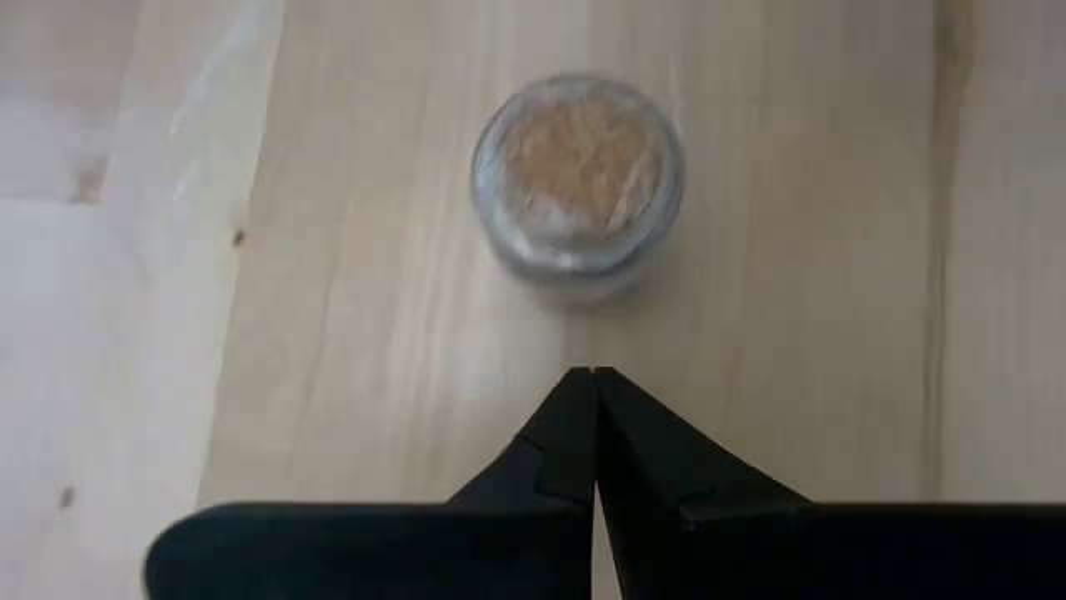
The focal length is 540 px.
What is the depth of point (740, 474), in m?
0.063
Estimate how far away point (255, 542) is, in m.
0.034
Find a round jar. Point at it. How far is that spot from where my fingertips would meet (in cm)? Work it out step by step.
Where the fingertips would meet: pixel (587, 399), depth ≈ 11.0 cm
Round jar: pixel (578, 160), depth ≈ 9.1 cm
Forward = object depth - fingertip depth = 9.1 - 11.0 = -1.9 cm
Right of the fingertips ≈ -0.3 cm
Down from the fingertips ≈ -4.3 cm
Total distance = √(forward² + right² + down²) = √((-1.9)² + (-0.3)² + (-4.3)²) = 4.7 cm
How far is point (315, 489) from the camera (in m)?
0.142
